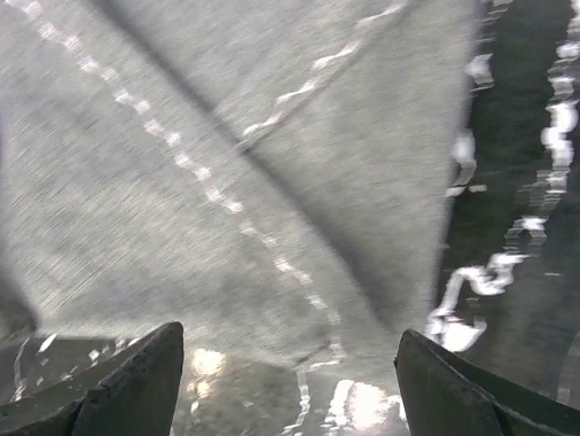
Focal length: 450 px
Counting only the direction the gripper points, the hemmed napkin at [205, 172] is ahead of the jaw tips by 10.1cm.
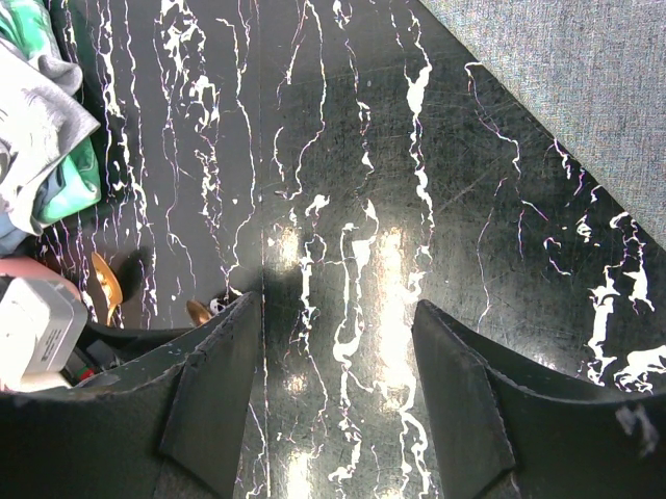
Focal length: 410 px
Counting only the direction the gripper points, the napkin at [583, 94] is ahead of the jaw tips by 10.8cm.
